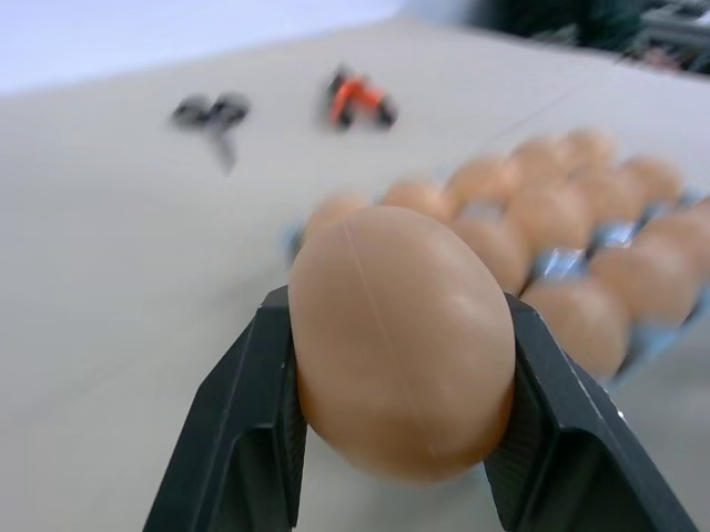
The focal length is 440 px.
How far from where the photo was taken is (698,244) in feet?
0.603

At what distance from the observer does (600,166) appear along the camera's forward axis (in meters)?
0.254

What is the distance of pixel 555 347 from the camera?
69 mm

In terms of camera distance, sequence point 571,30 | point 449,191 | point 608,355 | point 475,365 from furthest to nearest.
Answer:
point 571,30
point 449,191
point 608,355
point 475,365

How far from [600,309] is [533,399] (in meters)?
0.113

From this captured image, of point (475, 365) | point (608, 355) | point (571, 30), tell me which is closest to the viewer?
point (475, 365)

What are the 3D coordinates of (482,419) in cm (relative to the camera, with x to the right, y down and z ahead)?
(1.9, 2.2, 6.3)

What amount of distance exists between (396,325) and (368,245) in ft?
0.044

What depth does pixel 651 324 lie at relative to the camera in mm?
162

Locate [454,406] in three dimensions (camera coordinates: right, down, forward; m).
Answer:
(0.014, 0.020, 0.062)

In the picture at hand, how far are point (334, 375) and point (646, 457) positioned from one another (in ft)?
0.145

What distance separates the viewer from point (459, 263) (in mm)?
69

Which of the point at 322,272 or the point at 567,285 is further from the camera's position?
the point at 567,285

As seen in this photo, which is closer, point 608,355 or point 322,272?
point 322,272

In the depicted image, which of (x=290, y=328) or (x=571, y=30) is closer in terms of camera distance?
(x=290, y=328)

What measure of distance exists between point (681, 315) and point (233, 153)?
314 millimetres

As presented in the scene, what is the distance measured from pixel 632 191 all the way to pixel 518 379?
8.16 inches

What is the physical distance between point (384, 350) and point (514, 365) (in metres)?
0.021

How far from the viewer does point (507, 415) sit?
0.067m

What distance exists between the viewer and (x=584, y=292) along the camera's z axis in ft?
0.526

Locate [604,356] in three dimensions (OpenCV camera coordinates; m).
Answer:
(0.088, 0.031, 0.152)

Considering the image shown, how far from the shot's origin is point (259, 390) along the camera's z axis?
0.202 ft

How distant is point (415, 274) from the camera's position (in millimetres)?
65
